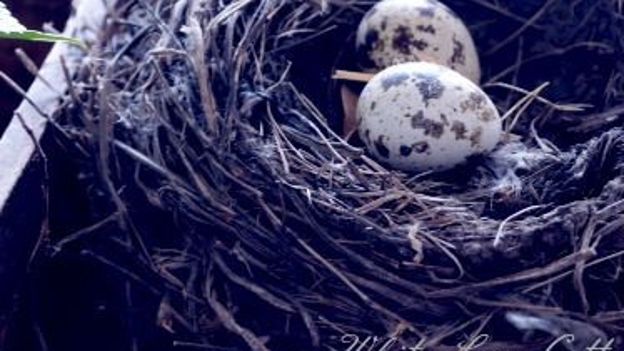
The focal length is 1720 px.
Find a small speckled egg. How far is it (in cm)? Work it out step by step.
Position in the image: (426, 117)
Opposite edges: (356, 109), (499, 126)
Apparent span = √((499 − 356)² + (126 − 109)²) = 144 px
Physical span ≈ 3.2 cm
Depth = focal length × physical span ÷ apparent span = 1720 × 3.2 ÷ 144 = 38.2 cm
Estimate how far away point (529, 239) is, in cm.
33.7
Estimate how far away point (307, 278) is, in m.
0.342
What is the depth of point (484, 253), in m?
0.336
